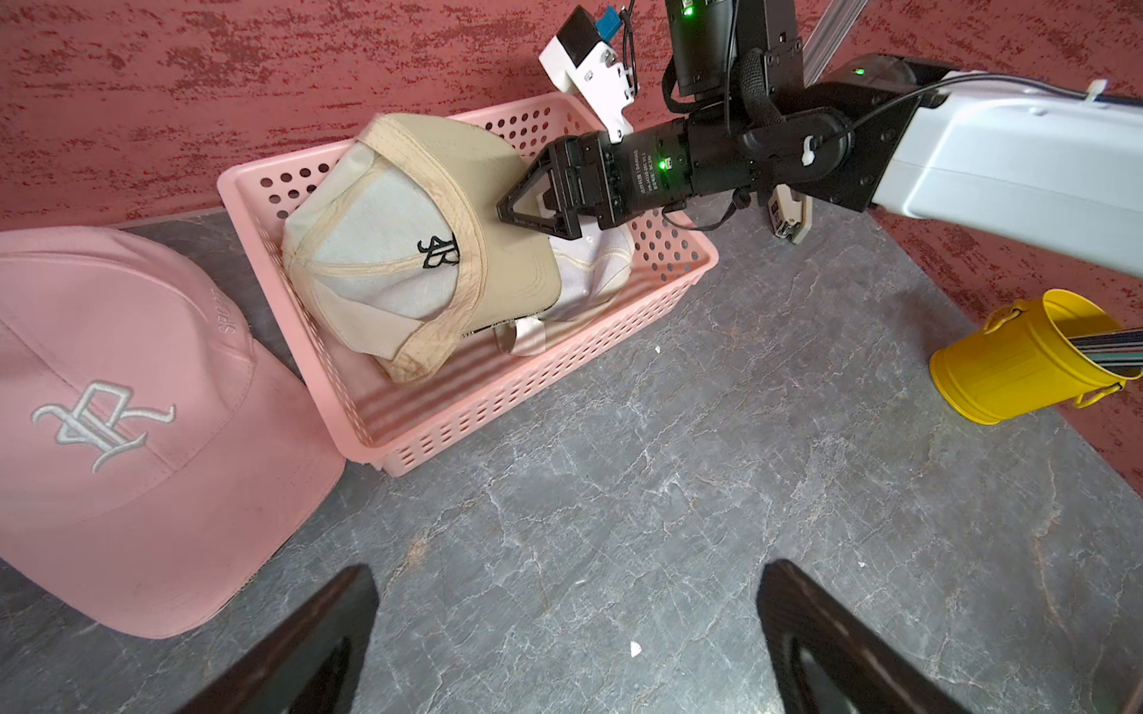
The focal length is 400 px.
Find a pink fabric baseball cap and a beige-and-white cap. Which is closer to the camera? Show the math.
Pink fabric baseball cap: at (172, 459), depth: about 24.1 cm
Beige-and-white cap: at (411, 269), depth: about 34.9 cm
Depths: 24.1 < 34.9
Closer to the camera: pink fabric baseball cap
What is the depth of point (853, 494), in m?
0.380
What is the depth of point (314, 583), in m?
0.268
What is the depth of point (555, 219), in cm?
31.7
